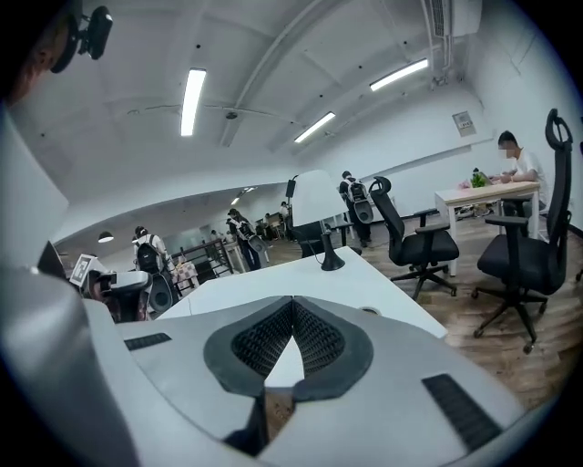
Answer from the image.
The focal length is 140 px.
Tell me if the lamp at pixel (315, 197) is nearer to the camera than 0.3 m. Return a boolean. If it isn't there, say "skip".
false
